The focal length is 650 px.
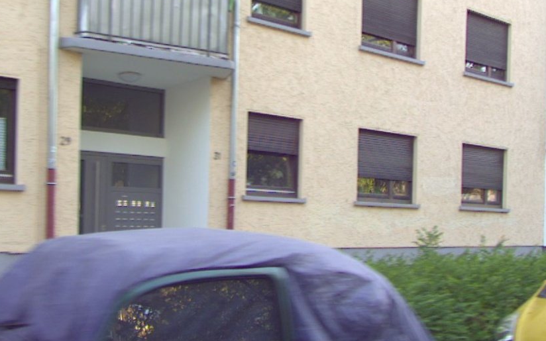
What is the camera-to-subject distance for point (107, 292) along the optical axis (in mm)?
2135

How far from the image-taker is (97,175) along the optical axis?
1013 cm

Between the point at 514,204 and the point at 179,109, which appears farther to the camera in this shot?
the point at 514,204

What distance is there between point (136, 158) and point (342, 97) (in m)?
3.91

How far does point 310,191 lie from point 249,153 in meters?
1.51

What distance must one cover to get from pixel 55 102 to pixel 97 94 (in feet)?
11.6

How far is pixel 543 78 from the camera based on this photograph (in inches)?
657

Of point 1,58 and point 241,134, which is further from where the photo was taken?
point 241,134

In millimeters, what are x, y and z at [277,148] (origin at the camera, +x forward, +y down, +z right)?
(11160, -342, 59)

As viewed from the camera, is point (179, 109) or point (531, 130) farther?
point (531, 130)

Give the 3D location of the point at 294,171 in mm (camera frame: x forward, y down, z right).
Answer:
(11305, 17, 345)

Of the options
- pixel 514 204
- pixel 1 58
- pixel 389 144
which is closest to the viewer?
pixel 1 58

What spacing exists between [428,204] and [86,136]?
7.19 metres

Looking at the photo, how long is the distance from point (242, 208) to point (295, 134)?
1709mm

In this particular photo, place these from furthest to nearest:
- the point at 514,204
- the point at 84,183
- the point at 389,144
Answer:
the point at 514,204, the point at 389,144, the point at 84,183

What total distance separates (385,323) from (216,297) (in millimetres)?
915

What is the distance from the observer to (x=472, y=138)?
581 inches

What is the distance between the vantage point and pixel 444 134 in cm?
1410

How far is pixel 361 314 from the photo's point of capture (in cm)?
281

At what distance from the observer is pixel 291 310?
2.56 m

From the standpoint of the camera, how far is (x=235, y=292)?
2.48m

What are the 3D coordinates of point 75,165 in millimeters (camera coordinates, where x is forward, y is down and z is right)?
(8611, -70, -2678)

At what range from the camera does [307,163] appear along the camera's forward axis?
11467 millimetres
